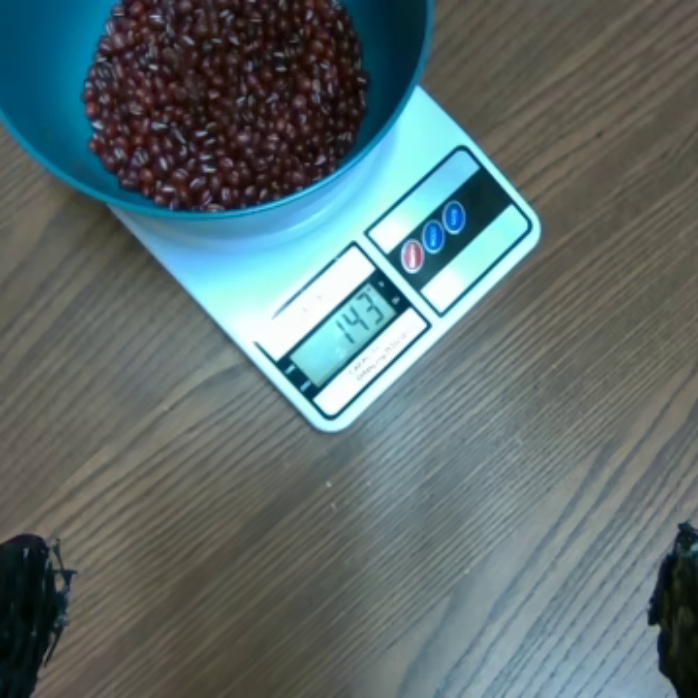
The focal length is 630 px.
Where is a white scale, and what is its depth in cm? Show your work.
Location: (334, 280)
Edge pixels: (222, 326), (446, 117)
Apparent span = sqrt((446 - 222)**2 + (326 - 117)**2) = 306 px
Actual span ~ 14.9 cm
Distance from the camera = focal length * actual span / apparent span = 630 * 14.9 / 306 = 30.7 cm
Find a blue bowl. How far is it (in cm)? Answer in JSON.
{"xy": [33, 37], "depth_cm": 24.8}
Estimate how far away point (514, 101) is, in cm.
33.7
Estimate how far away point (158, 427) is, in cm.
30.5
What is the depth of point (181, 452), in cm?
30.4
